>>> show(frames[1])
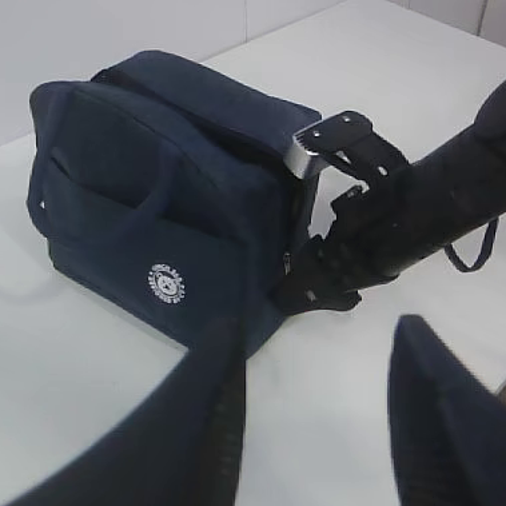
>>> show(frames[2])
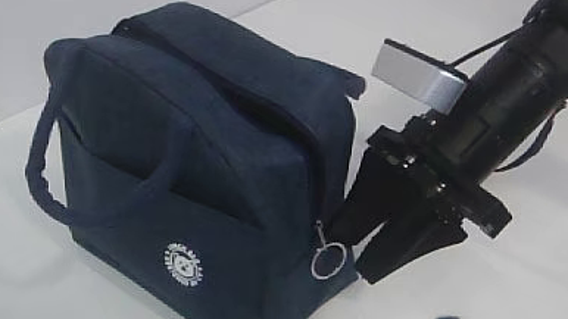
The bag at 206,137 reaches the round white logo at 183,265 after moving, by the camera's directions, 2.8 cm to the left, 8.4 cm down and 6.7 cm forward.
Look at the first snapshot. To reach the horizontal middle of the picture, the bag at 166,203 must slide right.
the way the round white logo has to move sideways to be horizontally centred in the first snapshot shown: right.
